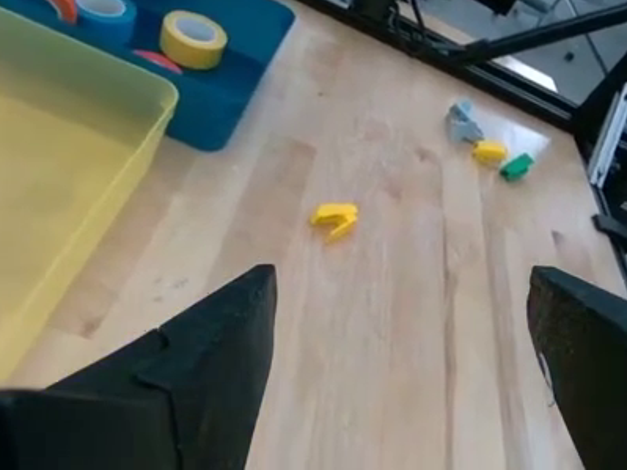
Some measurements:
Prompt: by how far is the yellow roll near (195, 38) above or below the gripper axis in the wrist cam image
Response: 0.028 metres up

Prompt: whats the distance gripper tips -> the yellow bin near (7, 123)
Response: ~0.368 metres

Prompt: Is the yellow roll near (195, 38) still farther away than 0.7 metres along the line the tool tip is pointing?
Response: Nope

